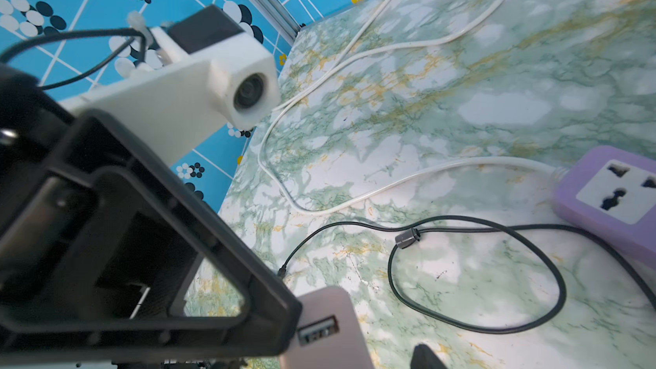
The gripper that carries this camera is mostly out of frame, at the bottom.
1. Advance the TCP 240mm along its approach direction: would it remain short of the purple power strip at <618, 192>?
no
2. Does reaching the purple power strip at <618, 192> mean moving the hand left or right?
right
